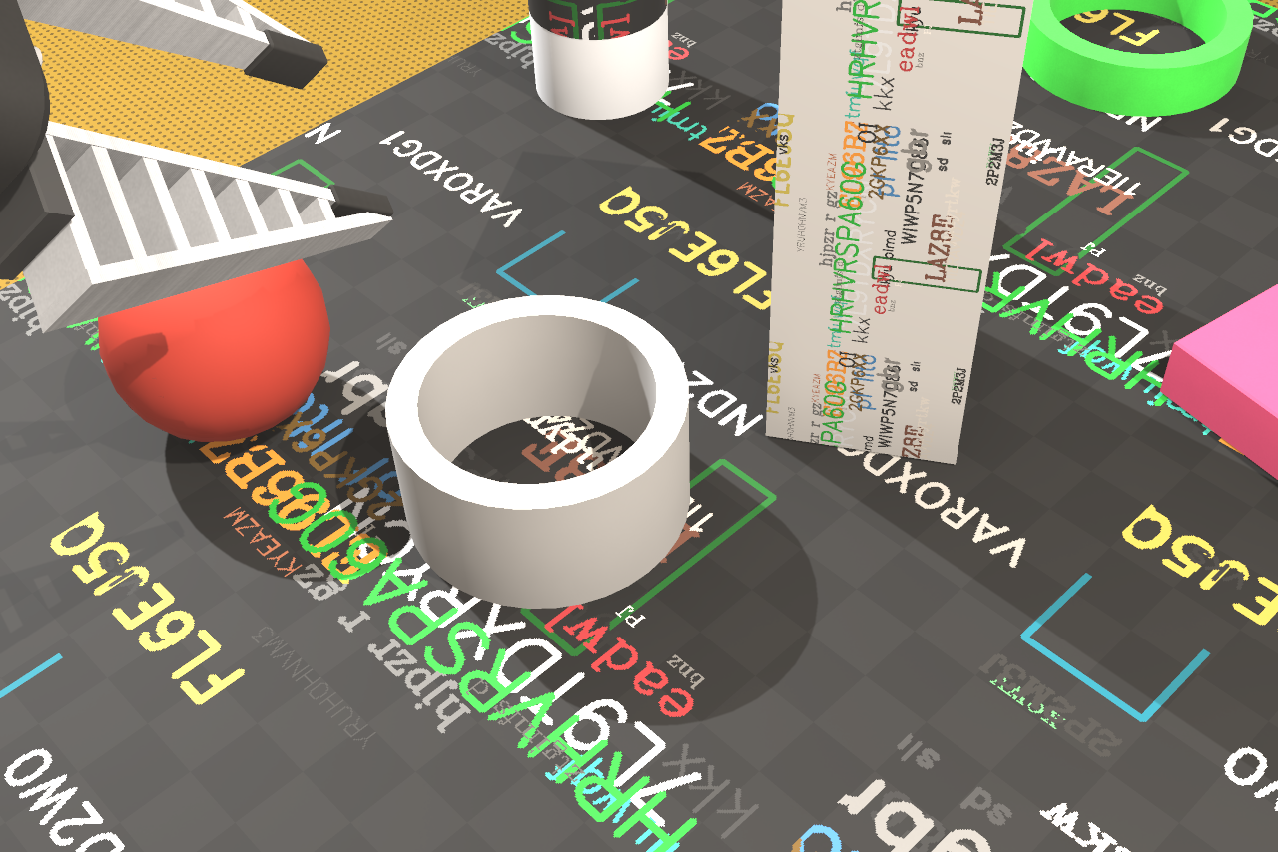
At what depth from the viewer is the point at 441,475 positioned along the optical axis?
0.471 m

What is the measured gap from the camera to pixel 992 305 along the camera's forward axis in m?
0.588

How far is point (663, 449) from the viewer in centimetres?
47.5

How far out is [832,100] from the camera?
44.0 cm

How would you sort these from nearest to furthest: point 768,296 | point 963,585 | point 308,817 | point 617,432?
point 308,817 → point 963,585 → point 617,432 → point 768,296

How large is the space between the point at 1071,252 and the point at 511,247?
0.723 ft

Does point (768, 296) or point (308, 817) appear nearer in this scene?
point (308, 817)

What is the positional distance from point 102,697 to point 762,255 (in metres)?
0.294

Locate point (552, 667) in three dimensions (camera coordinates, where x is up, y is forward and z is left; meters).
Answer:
(-0.074, 0.478, 0.027)

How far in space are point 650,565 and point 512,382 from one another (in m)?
0.085

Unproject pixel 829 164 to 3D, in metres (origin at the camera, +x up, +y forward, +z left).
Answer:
(0.077, 0.455, -0.056)

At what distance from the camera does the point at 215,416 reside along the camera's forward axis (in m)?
0.514

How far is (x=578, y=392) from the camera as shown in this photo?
0.544m

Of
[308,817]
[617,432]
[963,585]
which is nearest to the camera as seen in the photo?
[308,817]

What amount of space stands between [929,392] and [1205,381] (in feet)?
0.329

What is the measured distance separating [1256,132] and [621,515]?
1.176ft

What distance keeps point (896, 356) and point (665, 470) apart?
86mm

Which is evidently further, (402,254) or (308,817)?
(402,254)

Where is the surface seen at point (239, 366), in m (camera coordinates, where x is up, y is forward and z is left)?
(0.019, 0.506, 0.130)

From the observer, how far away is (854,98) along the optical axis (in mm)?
437

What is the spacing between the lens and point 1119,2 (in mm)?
727

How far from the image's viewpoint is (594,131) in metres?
0.674

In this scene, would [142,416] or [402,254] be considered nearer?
[142,416]
